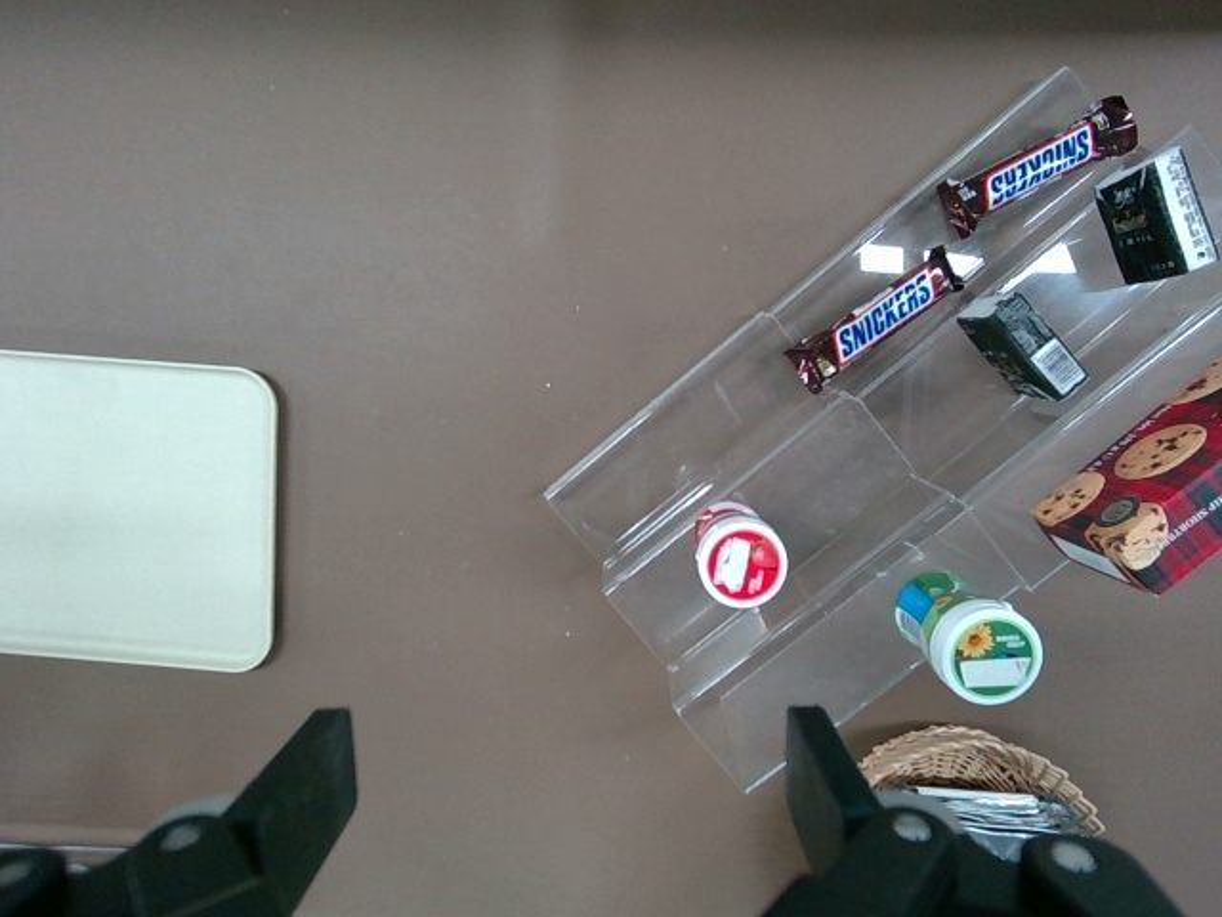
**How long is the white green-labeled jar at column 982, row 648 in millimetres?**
79 millimetres.

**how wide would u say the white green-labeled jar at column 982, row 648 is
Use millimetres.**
47 millimetres.

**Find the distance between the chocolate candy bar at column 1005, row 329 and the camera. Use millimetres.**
482 millimetres.

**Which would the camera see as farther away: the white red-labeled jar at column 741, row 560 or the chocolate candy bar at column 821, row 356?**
The chocolate candy bar.

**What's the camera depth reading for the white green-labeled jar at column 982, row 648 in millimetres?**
370 millimetres.

